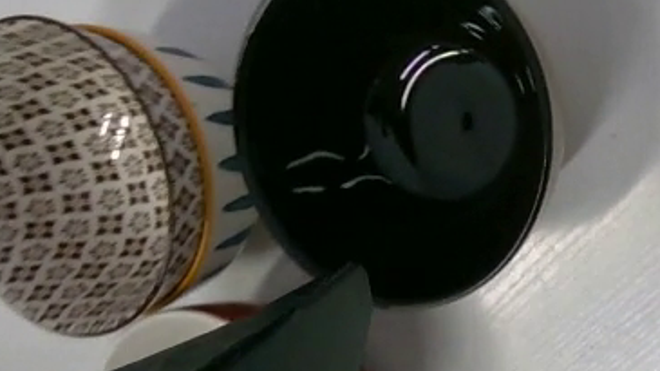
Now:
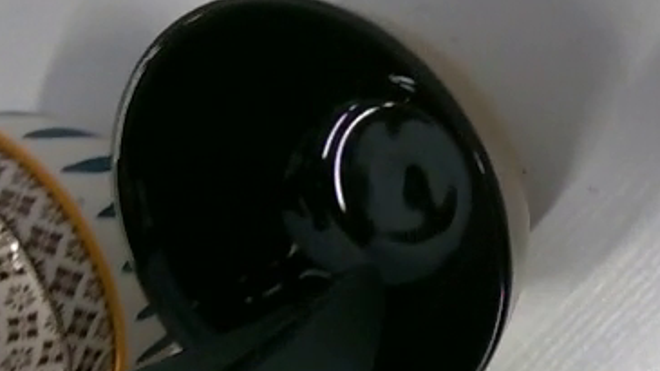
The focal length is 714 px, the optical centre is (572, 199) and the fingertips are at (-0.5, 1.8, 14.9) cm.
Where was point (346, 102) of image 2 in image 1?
[427, 42]
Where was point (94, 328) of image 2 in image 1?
[193, 207]
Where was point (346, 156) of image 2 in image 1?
[415, 87]
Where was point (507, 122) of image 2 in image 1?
[558, 72]
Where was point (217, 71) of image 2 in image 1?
[331, 2]
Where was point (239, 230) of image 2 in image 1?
[322, 141]
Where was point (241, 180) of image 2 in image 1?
[330, 99]
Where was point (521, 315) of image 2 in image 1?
[538, 239]
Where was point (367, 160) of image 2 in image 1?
[433, 93]
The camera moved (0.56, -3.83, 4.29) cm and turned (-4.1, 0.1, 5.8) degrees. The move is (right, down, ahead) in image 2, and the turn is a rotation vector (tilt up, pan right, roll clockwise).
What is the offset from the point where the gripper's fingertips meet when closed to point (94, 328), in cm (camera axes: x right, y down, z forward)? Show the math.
In image 1: (193, 207)
Lens distortion: small
With the camera's turn undone = (193, 207) rotated by (4.1, -0.1, -5.8) degrees = (192, 194)
Shift in y = 194 - 328 = -134 px
Pixels from centre = 194 - 199 = -5 px
Depth = (focal length × move down - pixels from centre × move ahead) / shift = (714 × (-3.83) - (-5) × 4.29) / (-134) = (-2734.62 - (-21.45)) / (-134) = -2713.17 / (-134) = 20.2 cm
Right of the camera ≈ -13.7 cm
Down from the camera ≈ 3.7 cm
Offset = (right, down, depth) - fingertips = (-13.7, 3.7, 20.2) - (-0.5, 1.8, 14.9) = (-13.2, 1.9, 5.3) cm
Between the fingers? no
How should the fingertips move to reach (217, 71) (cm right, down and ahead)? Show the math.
In image 1: (331, 2)
Lens distortion: small
With the camera's turn undone = (331, 2) rotated by (4.1, -0.1, -5.8) degrees = (303, -28)
Shift in y = -28 - 71 = -99 px
Pixels from centre = -28 - 199 = -227 px
Depth = (focal length × move down - pixels from centre × move ahead) / shift = (714 × (-3.83) - (-227) × 4.29) / (-99) = (-2734.62 - (-973.83)) / (-99) = -1760.79 / (-99) = 17.8 cm
Right of the camera = (x - centre x) × depth / focal length = (217 - 572) × 17.8 / 714 = -8.9 cm
Down from the camera = (y - centre y) × depth / focal length = (71 - 199) × 17.8 / 714 = -3.2 cm
Offset = (right, down, depth) - fingertips = (-8.9, -3.2, 17.8) - (-0.5, 1.8, 14.9) = (-8.4, -5.0, 2.9) cm
Between the fingers? no
